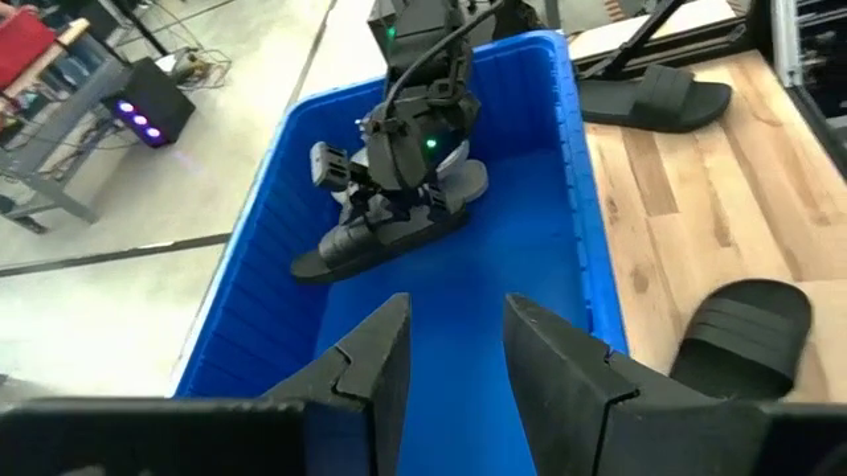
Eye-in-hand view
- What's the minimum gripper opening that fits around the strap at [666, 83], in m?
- Around 0.069 m.
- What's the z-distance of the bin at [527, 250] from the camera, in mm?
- Around 620 mm.
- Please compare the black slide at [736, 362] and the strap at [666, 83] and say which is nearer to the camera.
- The black slide.
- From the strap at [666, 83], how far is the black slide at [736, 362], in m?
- Around 0.423 m.
